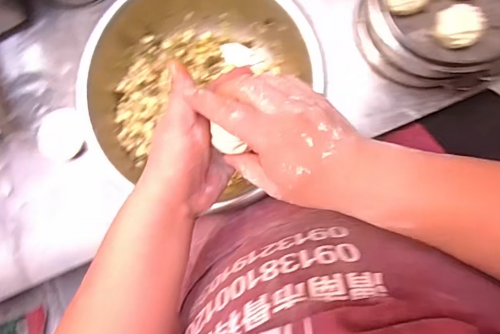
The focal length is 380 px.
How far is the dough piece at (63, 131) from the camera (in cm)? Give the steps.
Edge pixels: (61, 107), (61, 161)
Real span ≈ 8.9 cm
Span in the image = 161 − 107 = 54 px
Distance from the camera = focal length × real span ÷ span in the image = 380 × 8.9 ÷ 54 = 62.6 cm
